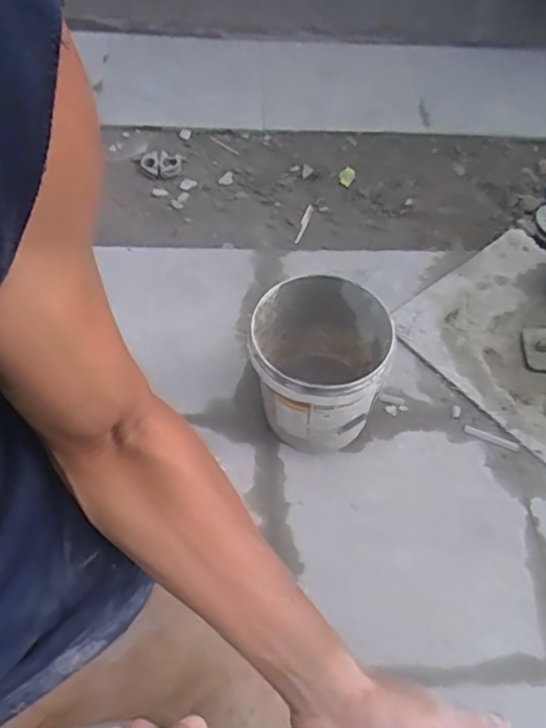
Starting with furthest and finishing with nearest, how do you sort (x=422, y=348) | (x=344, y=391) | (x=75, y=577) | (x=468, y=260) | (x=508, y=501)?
(x=468, y=260) → (x=422, y=348) → (x=508, y=501) → (x=344, y=391) → (x=75, y=577)

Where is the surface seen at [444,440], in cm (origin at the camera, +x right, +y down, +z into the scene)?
(40.9, 18.3, 137.0)

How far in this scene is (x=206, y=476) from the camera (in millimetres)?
378

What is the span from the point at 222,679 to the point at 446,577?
0.78 meters

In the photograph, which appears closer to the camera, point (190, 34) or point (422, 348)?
point (422, 348)

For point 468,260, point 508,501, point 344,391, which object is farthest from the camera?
point 468,260

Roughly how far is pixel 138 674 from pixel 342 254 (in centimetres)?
134.4

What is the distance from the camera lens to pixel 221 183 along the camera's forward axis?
198.3cm

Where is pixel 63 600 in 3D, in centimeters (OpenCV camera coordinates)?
(-14.6, 16.5, 40.3)

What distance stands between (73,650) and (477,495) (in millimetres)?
1049

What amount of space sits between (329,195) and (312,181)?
7.2cm

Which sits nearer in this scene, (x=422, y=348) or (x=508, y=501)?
(x=508, y=501)

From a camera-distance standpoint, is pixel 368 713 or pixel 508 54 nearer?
pixel 368 713

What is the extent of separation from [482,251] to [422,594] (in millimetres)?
973

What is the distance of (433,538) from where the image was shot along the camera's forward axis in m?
1.25

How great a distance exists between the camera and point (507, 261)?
5.338 feet

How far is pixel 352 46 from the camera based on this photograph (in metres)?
2.25

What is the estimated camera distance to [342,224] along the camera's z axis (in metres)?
1.84

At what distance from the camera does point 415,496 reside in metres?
1.29

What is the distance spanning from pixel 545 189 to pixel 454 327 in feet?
1.96

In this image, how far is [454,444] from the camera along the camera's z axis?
1360 mm

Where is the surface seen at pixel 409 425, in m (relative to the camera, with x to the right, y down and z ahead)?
(0.331, 0.150, 1.403)

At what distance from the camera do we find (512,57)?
6.204 ft
